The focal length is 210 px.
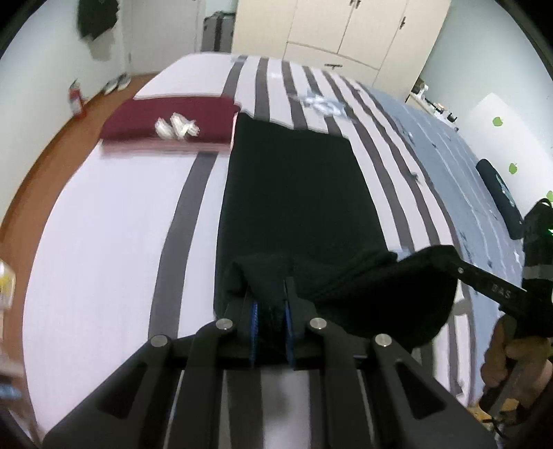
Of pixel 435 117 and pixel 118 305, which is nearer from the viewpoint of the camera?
pixel 118 305

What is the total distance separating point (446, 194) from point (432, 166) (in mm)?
144

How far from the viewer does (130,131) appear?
0.34m

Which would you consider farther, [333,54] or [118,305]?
[333,54]

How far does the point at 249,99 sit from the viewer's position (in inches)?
22.17

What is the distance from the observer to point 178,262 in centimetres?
29.4

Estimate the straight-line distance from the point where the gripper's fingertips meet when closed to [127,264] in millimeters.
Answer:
275

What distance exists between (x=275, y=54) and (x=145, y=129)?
1.42 meters

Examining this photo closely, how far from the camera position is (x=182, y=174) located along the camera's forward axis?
0.37m

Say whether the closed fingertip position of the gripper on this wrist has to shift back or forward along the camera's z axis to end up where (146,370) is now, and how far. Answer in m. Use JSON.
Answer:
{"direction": "back", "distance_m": 0.085}

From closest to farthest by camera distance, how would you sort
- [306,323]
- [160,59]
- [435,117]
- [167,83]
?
[306,323], [167,83], [435,117], [160,59]

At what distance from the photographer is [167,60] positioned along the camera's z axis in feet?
5.05

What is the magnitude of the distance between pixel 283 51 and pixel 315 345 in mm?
1756

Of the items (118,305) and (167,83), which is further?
(167,83)

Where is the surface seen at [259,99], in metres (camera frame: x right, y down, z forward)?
(-0.041, -0.390, 0.573)

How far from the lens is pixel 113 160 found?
0.35 metres

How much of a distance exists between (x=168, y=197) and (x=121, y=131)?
8.03 inches

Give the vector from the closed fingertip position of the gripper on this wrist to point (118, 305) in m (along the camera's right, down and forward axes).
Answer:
(-0.228, 0.083, 0.110)

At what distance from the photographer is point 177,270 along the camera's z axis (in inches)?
11.29

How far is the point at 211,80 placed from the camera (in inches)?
24.45

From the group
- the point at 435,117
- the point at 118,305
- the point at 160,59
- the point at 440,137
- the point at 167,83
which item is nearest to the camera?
the point at 118,305

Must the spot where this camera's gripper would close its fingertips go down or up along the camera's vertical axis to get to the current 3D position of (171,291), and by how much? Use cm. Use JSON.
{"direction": "down", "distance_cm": 5.7}

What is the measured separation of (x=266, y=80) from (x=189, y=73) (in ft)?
1.03

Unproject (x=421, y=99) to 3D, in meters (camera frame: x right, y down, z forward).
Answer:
(1.314, -1.114, 1.278)

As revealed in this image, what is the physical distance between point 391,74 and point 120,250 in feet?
6.81

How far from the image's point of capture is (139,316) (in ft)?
0.79

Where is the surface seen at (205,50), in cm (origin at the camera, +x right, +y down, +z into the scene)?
(-54.1, -142.7, 122.4)
